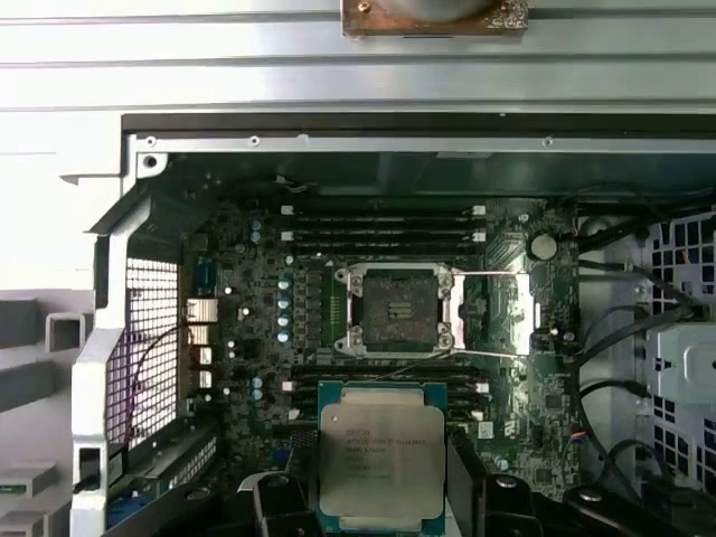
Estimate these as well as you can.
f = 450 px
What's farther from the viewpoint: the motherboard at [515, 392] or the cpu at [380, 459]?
motherboard
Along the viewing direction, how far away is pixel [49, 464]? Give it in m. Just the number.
0.366
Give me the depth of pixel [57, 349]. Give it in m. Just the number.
0.339
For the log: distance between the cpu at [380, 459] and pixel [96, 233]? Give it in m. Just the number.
0.176
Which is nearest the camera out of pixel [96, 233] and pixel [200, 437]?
pixel [96, 233]
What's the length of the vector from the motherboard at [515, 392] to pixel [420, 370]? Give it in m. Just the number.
0.079
